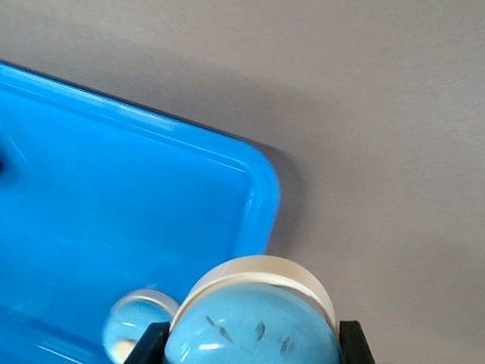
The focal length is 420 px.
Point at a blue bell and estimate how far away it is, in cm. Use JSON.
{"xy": [254, 363], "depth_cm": 11.3}
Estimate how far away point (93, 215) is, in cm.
34.0
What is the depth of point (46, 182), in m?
0.34
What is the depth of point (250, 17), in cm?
29.2
